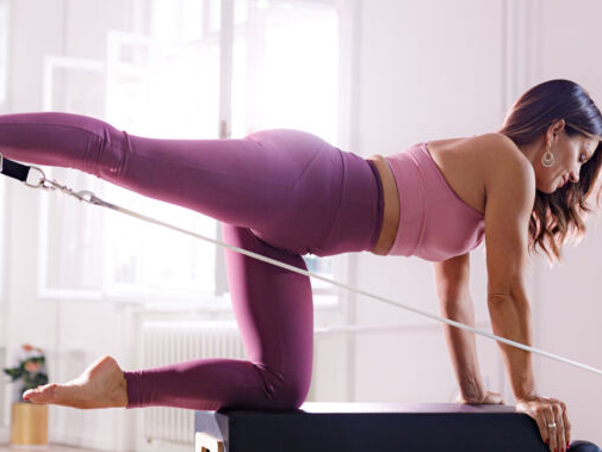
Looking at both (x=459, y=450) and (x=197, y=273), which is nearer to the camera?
(x=459, y=450)

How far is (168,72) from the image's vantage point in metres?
6.02

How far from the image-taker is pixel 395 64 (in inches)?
196

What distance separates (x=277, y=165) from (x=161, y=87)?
12.3 feet

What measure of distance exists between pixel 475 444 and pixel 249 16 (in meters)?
3.02

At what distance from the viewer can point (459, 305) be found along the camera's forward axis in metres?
2.86

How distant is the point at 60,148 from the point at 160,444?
14.0 feet

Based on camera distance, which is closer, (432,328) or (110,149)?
(110,149)

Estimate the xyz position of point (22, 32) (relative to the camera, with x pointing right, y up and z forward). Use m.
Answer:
(-1.76, 1.22, 7.38)

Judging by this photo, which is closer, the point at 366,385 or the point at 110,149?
the point at 110,149

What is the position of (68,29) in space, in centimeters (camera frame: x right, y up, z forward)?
(-149, 126, 752)

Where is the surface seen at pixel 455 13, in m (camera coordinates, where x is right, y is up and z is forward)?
(0.59, 0.82, 4.69)

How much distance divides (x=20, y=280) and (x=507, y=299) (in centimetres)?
521

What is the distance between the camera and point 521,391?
8.10ft

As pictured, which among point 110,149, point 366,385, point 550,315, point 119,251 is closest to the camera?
point 110,149

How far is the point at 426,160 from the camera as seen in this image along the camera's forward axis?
2.57m

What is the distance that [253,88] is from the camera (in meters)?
4.95

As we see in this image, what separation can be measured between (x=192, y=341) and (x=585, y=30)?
2.63 m

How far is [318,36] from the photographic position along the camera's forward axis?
5408 mm

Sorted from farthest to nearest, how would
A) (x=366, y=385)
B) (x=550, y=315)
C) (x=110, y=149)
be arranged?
1. (x=366, y=385)
2. (x=550, y=315)
3. (x=110, y=149)

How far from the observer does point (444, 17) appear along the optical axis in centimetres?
474

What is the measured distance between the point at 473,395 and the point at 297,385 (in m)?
0.53

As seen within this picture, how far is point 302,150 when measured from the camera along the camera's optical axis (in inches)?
95.5
